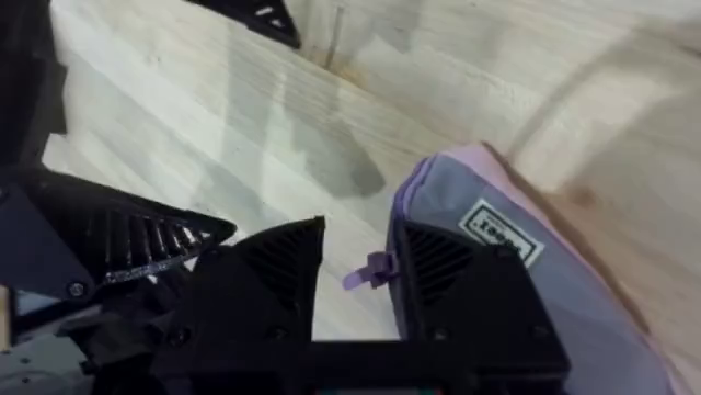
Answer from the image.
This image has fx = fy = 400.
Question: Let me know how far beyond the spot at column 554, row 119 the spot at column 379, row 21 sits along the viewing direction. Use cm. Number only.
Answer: 4.8

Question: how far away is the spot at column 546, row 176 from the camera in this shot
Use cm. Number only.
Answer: 23.6

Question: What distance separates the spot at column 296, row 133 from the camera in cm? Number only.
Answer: 33.9

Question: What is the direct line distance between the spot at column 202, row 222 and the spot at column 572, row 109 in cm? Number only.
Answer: 20.6

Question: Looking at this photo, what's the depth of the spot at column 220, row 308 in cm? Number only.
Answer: 12.0

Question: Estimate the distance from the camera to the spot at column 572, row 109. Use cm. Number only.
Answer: 22.2

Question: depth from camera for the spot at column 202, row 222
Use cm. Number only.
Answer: 19.5

